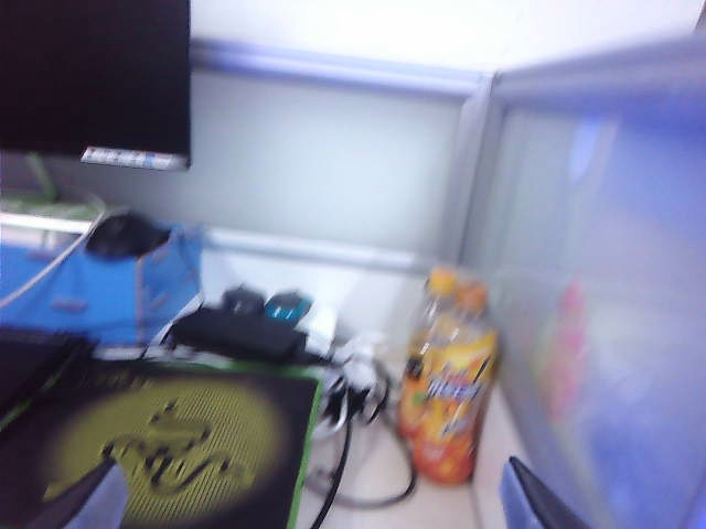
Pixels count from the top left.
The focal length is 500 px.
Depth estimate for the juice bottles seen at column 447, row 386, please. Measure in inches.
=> 19.6 inches
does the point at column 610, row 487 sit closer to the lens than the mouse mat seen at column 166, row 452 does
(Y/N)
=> Y
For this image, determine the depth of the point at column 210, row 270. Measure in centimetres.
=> 79.9 centimetres
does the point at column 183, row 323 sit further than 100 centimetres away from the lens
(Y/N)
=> N
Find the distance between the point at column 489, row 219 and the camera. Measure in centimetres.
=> 68.4 centimetres
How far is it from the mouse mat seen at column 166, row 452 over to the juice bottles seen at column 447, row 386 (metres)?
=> 0.269 metres
